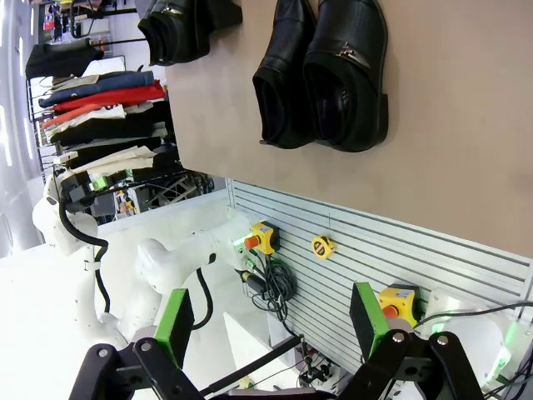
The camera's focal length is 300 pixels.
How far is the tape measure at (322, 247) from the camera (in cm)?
79.6
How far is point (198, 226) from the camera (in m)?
2.116
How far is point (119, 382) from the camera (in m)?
0.085
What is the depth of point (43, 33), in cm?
347.1
